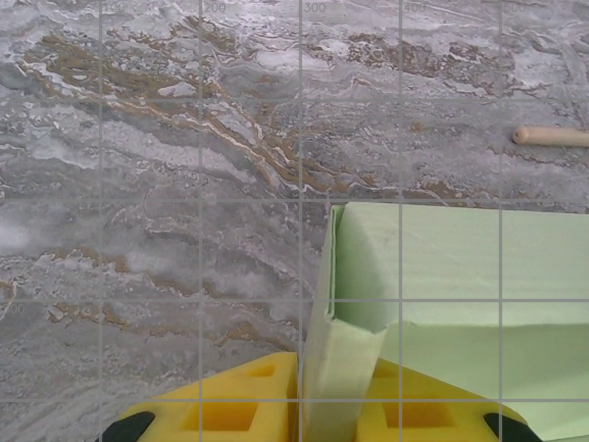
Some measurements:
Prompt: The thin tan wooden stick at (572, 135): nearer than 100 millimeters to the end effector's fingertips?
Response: no

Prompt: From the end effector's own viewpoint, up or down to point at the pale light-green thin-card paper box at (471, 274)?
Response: That's a move up.

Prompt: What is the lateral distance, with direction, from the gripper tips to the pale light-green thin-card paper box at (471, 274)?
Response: About 26 millimeters to the right.

